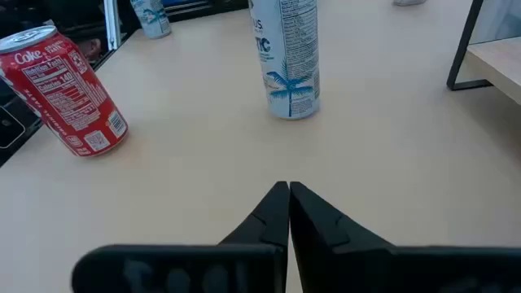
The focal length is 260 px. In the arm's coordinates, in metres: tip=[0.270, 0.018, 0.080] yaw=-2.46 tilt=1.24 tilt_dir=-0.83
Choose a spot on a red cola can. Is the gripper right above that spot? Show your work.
Red cola can: at (69, 89)
Going straight down, the gripper lands at: (305, 281)
Gap right in the image: about -0.191 m
Gap up in the image: about 0.146 m
Image right, in the arm's axes = (cos(yaw), sin(yaw)) = (cos(-2.46), sin(-2.46)) = (-0.777, -0.630)
Image up, in the arm's axes = (-sin(yaw), cos(yaw)) = (0.630, -0.777)
Move = gap right * image right + gap up * image up = -0.191 * (-0.777, -0.630) + 0.146 * (0.630, -0.777) = (0.240, 0.007) m
Target = tip + move = (0.270, 0.018) + (0.240, 0.007) = (0.510, 0.025) m
Length of the move = sqrt(0.240^2 + 0.007^2) = 0.240 m
Lined up (within 0.02 m)? 0.240 >= 0.02, so no
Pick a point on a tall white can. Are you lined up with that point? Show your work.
Tall white can: at (290, 56)
Going straight down, the gripper lands at: (305, 281)
Gap right in the image: about 0.012 m, ignoring height (the point only appears left of the landing spot because of the viewpoint)
Gap up in the image: about 0.160 m
Image right, in the arm's axes = (cos(yaw), sin(yaw)) = (cos(-2.46), sin(-2.46)) = (-0.777, -0.630)
Image up, in the arm's axes = (-sin(yaw), cos(yaw)) = (0.630, -0.777)
Move = gap right * image right + gap up * image up = 0.012 * (-0.777, -0.630) + 0.160 * (0.630, -0.777) = (0.091, -0.132) m
Target = tip + move = (0.270, 0.018) + (0.091, -0.132) = (0.361, -0.114) m
Length of the move = sqrt(0.091^2 + (-0.132)^2) = 0.160 m
Lined up (within 0.02 m)? 0.160 >= 0.02, so no
